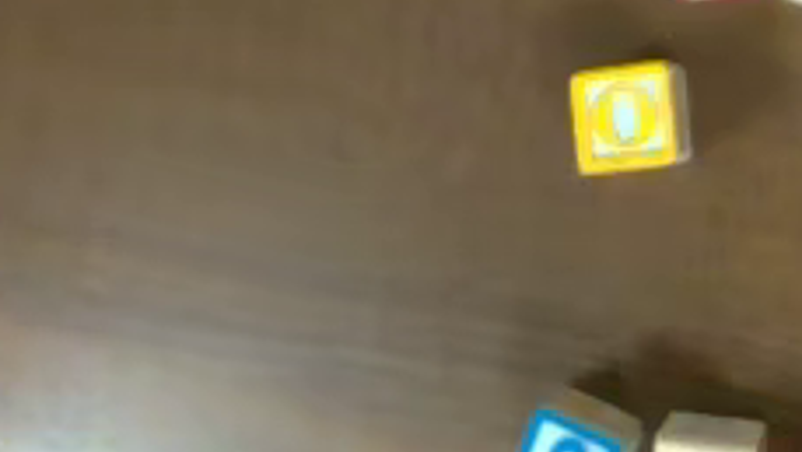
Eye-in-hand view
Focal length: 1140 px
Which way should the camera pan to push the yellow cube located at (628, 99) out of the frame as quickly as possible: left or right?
left
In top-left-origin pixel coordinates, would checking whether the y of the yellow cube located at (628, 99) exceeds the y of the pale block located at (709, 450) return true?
no
